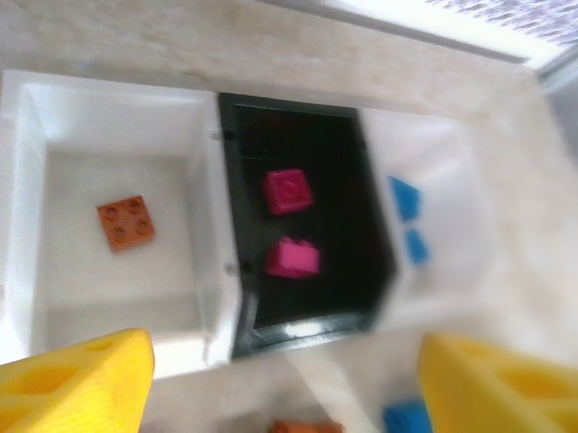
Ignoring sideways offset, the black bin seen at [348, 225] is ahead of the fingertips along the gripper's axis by 19.6 cm.
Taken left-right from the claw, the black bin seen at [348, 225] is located 5.2 cm right.
